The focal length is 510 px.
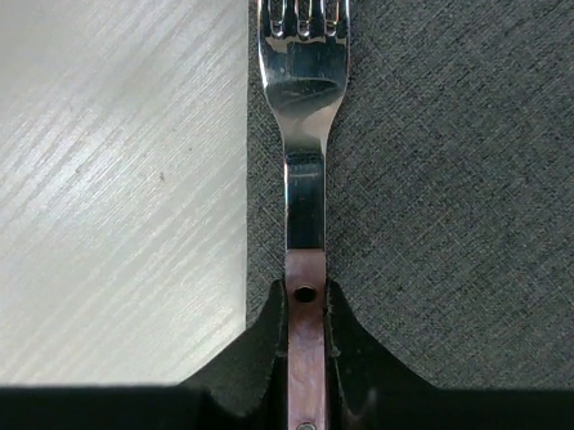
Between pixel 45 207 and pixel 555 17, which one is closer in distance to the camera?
pixel 555 17

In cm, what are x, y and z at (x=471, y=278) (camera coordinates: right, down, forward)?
(6.1, 2.1, 16.3)

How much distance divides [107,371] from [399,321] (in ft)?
0.336

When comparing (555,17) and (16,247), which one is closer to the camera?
(555,17)

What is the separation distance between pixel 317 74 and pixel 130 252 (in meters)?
0.084

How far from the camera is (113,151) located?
0.158 metres

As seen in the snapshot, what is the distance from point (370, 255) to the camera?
0.161 meters

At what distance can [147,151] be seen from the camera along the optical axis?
15.8cm

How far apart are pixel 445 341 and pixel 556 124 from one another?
7.9 cm

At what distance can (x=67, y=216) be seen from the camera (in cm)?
16.4

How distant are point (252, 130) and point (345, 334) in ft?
0.253

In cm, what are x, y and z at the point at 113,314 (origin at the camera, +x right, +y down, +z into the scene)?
(-5.8, 3.4, 17.2)

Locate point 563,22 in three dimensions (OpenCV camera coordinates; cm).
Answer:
(8.1, -5.6, 14.1)

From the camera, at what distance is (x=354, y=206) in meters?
0.157

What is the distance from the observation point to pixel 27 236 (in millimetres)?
167

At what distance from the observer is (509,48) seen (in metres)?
0.144

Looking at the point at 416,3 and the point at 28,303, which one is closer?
the point at 416,3

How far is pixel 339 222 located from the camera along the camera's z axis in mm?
159

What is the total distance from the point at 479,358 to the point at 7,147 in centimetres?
16.9

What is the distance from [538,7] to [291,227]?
96mm

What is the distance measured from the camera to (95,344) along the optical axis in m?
0.176
